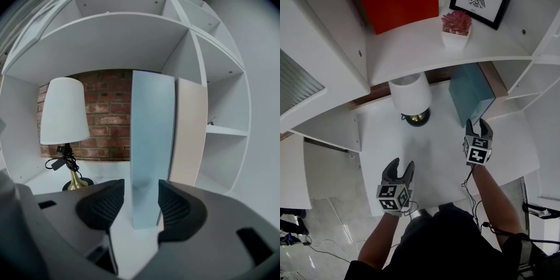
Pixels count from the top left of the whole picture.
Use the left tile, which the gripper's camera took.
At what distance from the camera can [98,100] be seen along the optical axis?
37.6 cm

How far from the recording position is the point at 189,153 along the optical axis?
0.119 m

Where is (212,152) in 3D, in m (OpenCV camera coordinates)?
(0.365, 0.065, 0.335)

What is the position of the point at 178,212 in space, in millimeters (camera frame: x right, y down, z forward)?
(34, 65, 56)

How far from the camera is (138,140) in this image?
101 mm

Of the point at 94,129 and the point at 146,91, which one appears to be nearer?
the point at 146,91

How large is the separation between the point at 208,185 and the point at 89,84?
82.9 cm

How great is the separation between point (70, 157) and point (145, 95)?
0.294 metres

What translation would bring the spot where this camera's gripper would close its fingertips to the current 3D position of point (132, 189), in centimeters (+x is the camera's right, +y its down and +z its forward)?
(-0.6, 2.1, 0.7)

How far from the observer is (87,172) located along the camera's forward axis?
357 millimetres

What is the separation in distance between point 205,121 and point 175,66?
20.8 cm

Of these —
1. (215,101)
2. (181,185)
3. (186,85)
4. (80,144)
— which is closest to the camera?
(181,185)

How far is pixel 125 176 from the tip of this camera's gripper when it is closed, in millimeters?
306

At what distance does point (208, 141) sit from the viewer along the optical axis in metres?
0.362

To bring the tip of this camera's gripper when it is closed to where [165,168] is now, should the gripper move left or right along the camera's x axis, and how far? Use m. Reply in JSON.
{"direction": "right", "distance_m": 0.043}

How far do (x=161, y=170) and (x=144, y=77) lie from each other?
0.424 feet

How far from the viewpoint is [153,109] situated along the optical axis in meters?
0.097

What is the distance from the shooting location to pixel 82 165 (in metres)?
0.352

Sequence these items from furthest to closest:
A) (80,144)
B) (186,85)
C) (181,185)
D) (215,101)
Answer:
(80,144), (215,101), (186,85), (181,185)

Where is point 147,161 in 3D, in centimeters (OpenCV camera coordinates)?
(1.0, 2.8, 10.6)

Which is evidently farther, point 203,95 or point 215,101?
point 215,101

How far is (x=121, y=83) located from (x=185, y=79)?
32.7 cm

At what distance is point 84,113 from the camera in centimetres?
21.2

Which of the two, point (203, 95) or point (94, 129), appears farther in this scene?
point (94, 129)

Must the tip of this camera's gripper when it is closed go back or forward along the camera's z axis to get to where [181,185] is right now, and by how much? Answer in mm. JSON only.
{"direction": "back", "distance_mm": 33}

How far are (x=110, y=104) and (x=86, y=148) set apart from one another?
0.275m

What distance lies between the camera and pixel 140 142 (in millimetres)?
101
